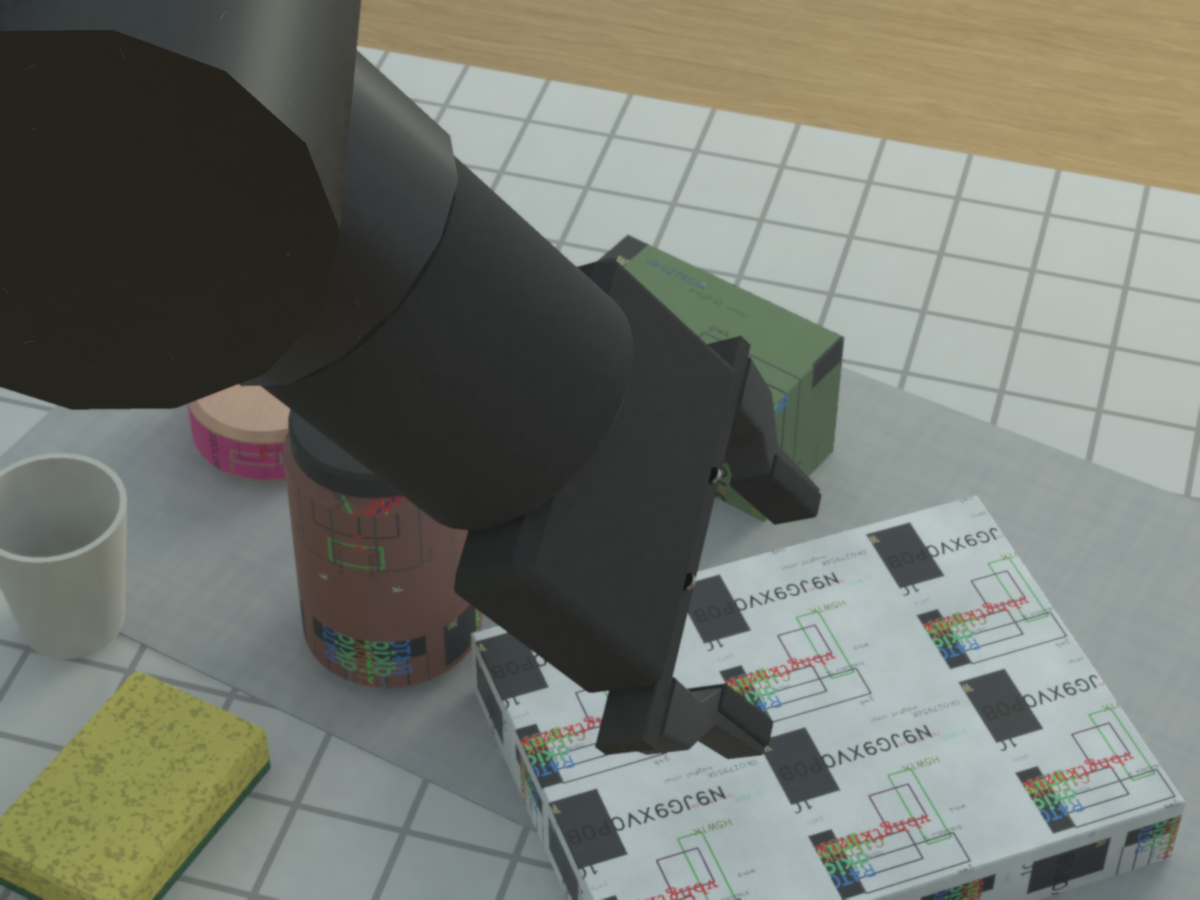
> Distance of the cup @ 57,523 from camera < 2000 millimeters? Reply YES or NO.
YES
> Checking: how far is the box @ 871,740 from my camera right now? [millimeters] Leave out the unit.
1115
> Depth reading at the spot at pixel 108,703? [millimeters] Leave out the unit.
1146
> What's the distance from my viewpoint to the spot at pixel 183,725? [millimeters] Leave out the unit.
1137
> Depth reading at the spot at pixel 25,622? [millimeters] Leave out the unit.
1183
> How far is the box @ 871,740 from the cup @ 57,523? [millimeters] Leave out the unit.
400
> For this photo, is the spot at pixel 83,75 or the spot at pixel 315,568 closer to the camera?
spot at pixel 83,75
> camera to the spot at pixel 122,834 distance pls
[millimeters] Leave out the unit.
1093
